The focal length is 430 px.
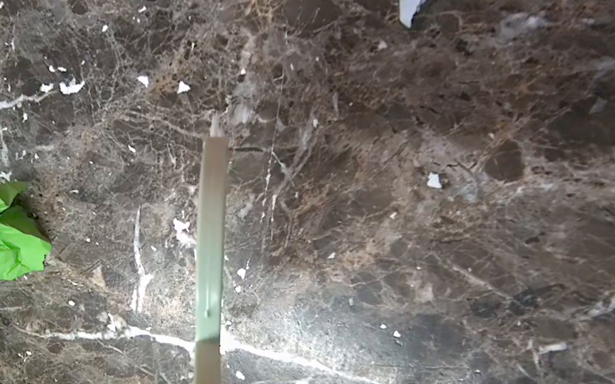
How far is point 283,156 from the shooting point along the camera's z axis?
0.25 metres

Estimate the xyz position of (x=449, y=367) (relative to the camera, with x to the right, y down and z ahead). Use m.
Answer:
(0.075, 0.090, 0.244)

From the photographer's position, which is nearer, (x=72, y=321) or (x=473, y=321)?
(x=473, y=321)

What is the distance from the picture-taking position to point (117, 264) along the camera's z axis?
281 millimetres

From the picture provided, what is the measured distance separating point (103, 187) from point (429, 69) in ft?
0.68

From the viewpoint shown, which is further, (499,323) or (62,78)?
(62,78)

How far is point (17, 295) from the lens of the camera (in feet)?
0.99

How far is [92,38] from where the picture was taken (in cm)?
27.3

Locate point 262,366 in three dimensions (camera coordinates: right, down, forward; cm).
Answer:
(-2.8, 10.5, 26.4)

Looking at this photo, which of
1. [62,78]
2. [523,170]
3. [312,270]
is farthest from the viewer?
[62,78]

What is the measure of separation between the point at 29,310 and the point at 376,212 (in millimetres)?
277

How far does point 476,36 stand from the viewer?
0.774ft

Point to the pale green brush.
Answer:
(210,252)

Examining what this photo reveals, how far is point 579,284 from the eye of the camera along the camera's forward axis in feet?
0.76

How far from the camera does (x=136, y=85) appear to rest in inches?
10.62

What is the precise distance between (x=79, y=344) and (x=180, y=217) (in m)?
0.14

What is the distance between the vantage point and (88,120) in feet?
0.91

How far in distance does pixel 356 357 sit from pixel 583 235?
0.388ft
